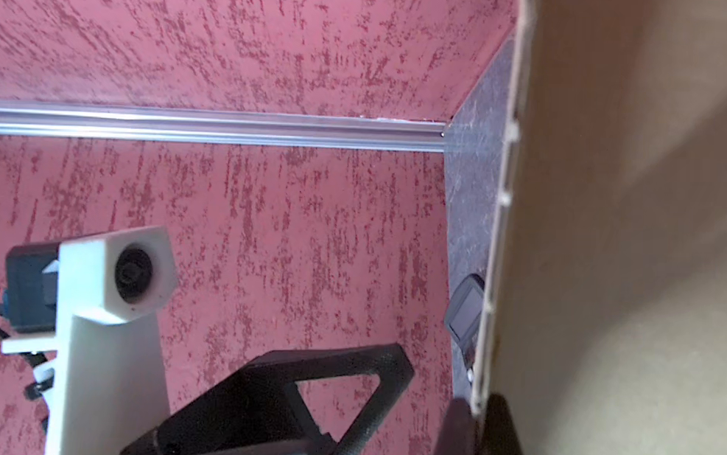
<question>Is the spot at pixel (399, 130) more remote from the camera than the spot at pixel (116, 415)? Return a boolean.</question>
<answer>true</answer>
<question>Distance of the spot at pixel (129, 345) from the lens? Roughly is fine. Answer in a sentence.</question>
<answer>The estimated depth of the spot at pixel (129, 345) from the camera is 23 centimeters.</answer>
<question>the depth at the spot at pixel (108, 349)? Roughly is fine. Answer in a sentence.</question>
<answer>Looking through the camera, the spot at pixel (108, 349) is about 22 centimeters away.</answer>
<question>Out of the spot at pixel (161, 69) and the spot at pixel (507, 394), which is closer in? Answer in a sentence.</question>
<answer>When the spot at pixel (161, 69) and the spot at pixel (507, 394) are compared by distance to the camera, the closer is the spot at pixel (507, 394).</answer>
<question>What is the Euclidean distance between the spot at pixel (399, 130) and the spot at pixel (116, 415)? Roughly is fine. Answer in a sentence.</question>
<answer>Measured point to point, the spot at pixel (399, 130) and the spot at pixel (116, 415) are 60 centimeters apart.</answer>
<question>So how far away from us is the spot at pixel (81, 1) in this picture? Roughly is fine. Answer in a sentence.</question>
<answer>The spot at pixel (81, 1) has a depth from the camera of 49 centimeters.</answer>
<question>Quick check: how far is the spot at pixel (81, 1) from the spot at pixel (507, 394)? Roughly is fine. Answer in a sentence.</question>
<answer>The estimated distance from the spot at pixel (507, 394) to the spot at pixel (81, 1) is 53 centimeters.</answer>
